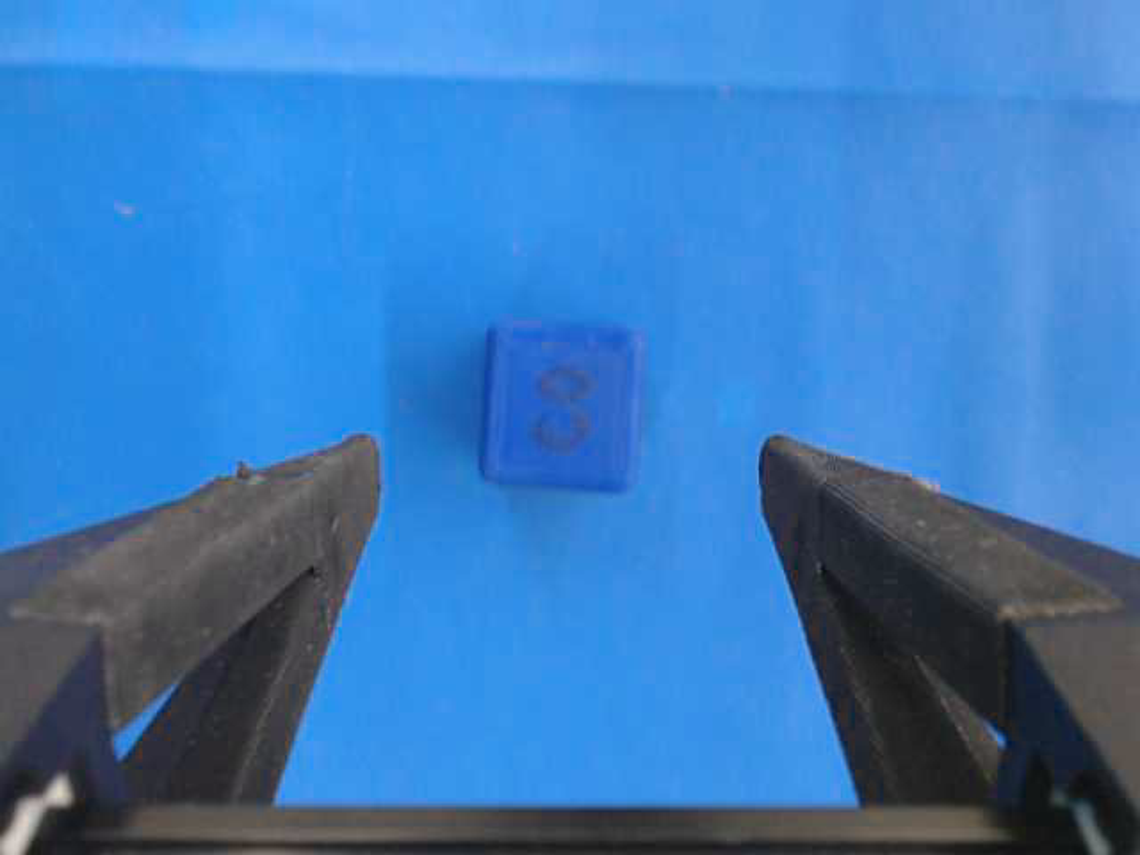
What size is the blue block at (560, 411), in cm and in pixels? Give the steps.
True size ≈ 4.0 cm
Edges: (558, 487), (564, 323)
Apparent size = √((564 - 558)² + (487 - 323)²) = 164 px
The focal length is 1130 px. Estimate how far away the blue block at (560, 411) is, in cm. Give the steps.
Distance = focal length × true size / apparent size = 1130 × 4.0 / 164 = 27.6 cm
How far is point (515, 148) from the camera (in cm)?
30.6
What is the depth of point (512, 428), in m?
0.27
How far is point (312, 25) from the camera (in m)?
0.30
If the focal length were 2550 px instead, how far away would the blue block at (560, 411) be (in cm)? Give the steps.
Distance = focal length × true size / apparent size = 2550 × 4.0 / 164 = 62.2 cm
